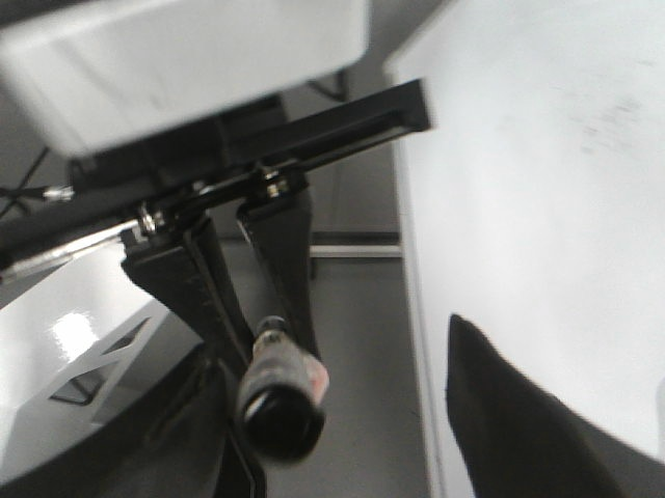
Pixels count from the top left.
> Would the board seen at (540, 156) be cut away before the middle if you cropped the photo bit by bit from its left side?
no
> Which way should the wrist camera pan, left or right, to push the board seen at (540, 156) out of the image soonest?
left
